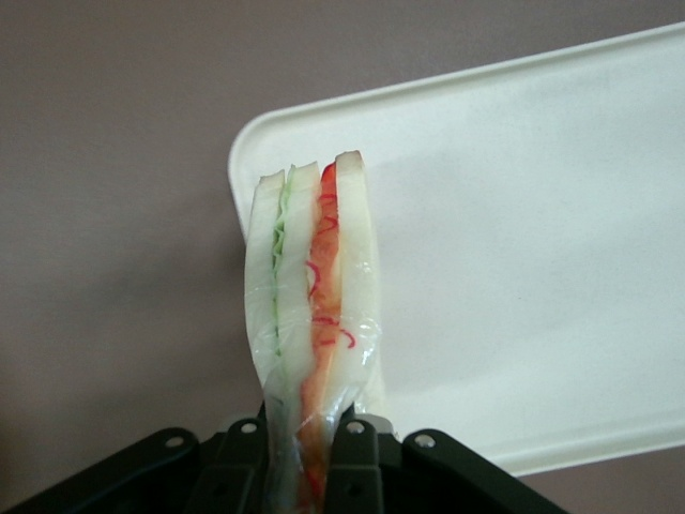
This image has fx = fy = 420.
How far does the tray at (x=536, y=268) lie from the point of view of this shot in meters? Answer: 0.271m
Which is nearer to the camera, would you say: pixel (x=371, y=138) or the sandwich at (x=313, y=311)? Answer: the sandwich at (x=313, y=311)
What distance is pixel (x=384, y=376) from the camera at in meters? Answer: 0.281m
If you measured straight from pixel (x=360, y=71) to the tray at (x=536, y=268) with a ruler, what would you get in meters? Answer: 0.168m
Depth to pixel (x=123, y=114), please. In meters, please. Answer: 0.252m
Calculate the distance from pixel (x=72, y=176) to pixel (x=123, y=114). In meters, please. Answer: 0.051m
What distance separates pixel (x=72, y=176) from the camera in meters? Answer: 0.258m
